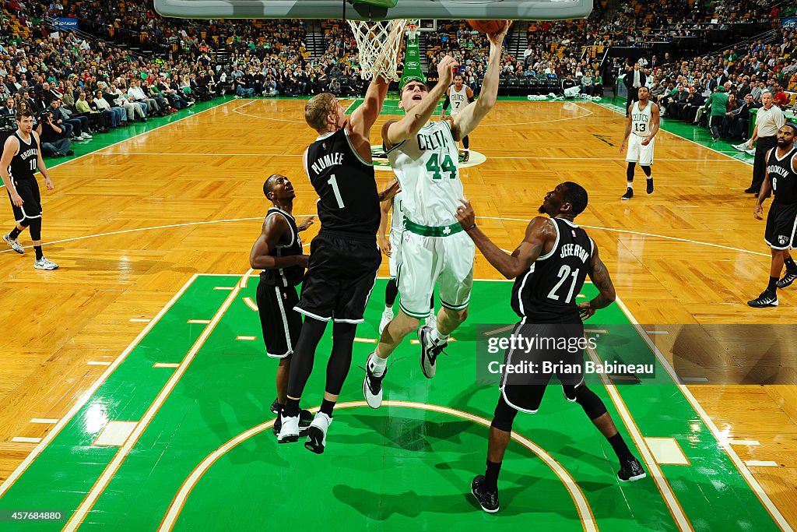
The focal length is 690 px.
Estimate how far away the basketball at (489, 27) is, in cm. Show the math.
Opposite edges: (468, 23), (506, 23)
Physical size ≈ 23.5 cm
Size in the image = 506 - 468 = 38 px
Depth = focal length × physical size / size in the image = 690 × 23.5 / 38 = 426.7 cm
